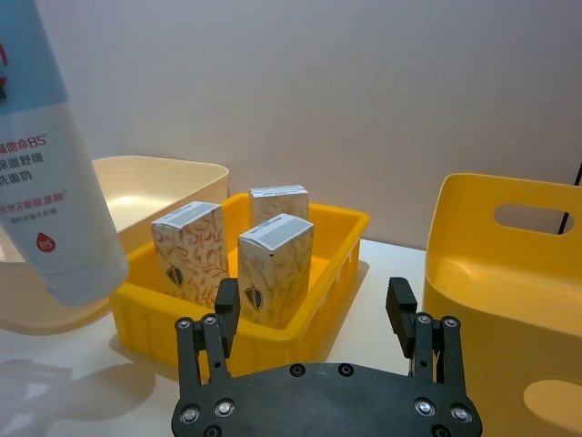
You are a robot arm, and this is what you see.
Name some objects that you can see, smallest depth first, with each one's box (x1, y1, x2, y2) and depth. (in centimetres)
1. white blue cleanser tube: [0, 0, 128, 306]; 18.6 cm
2. small patterned box: [238, 214, 314, 328]; 26.8 cm
3. yellow plastic basket: [111, 194, 369, 375]; 27.4 cm
4. small patterned box: [152, 202, 228, 308]; 31.0 cm
5. small patterned box: [249, 185, 309, 226]; 37.6 cm
6. yellow bin with handle: [424, 174, 582, 437]; 40.3 cm
7. cream plastic bin: [0, 157, 228, 334]; 64.3 cm

